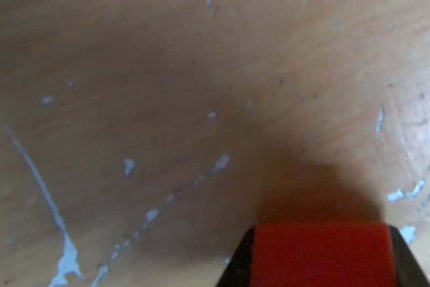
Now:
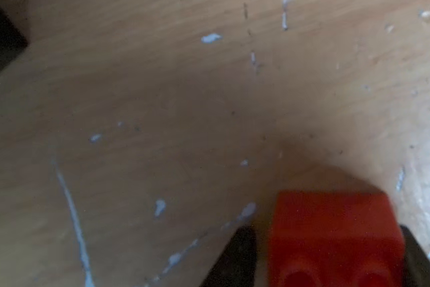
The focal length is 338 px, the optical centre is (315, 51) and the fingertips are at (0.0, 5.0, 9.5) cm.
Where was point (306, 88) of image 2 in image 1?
[271, 30]
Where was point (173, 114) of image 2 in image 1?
[128, 70]
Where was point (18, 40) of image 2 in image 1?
out of view
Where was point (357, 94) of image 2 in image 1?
[328, 32]
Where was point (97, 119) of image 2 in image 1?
[45, 80]
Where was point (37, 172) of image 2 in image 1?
out of view
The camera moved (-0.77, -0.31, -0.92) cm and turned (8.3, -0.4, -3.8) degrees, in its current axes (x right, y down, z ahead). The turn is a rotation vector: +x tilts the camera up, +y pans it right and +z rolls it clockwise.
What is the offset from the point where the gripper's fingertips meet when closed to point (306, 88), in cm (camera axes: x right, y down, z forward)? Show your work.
Match in image 1: (271, 30)
Lens distortion: small
Without the rotation = (271, 30) rotated by (-8.3, 0.4, 3.8) degrees = (273, 76)
Shift in x = 273 - 306 = -33 px
Pixels from centre = 273 - 315 = -42 px
Depth = (focal length * move right - pixels from centre * move ahead) / shift = (338 * (-0.77) - (-42) * (-0.92)) / (-33) = (-260.26 - 38.64) / (-33) = -298.9 / (-33) = 9.1 cm
Right of the camera = (x - centre x) * depth / focal length = (306 - 315) * 9.1 / 338 = -0.2 cm
Down from the camera = (y - centre y) * depth / focal length = (88 - 51) * 9.1 / 338 = 1.0 cm
From the fingertips = (right, down, depth) - fingertips = (-0.2, 1.0, 9.1) - (0.0, 5.0, 9.5) = (-0.2, -4.0, -0.4) cm
Would closing now pinch that exact spot? no
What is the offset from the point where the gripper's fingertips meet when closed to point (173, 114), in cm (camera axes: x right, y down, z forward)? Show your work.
Match in image 1: (128, 70)
Lens distortion: small
Without the rotation = (128, 70) rotated by (-8.3, 0.4, 3.8) degrees = (126, 107)
Shift in x = 126 - 173 = -47 px
Pixels from centre = 126 - 315 = -189 px
Depth = (focal length * move right - pixels from centre * move ahead) / shift = (338 * (-0.77) - (-189) * (-0.92)) / (-47) = (-260.26 - 173.88) / (-47) = -434.14 / (-47) = 9.2 cm
Right of the camera = (x - centre x) * depth / focal length = (173 - 315) * 9.2 / 338 = -3.9 cm
Down from the camera = (y - centre y) * depth / focal length = (114 - 51) * 9.2 / 338 = 1.7 cm
From the fingertips = (right, down, depth) - fingertips = (-3.9, 1.7, 9.2) - (0.0, 5.0, 9.5) = (-3.9, -3.3, -0.3) cm
Would closing now pinch that exact spot? no
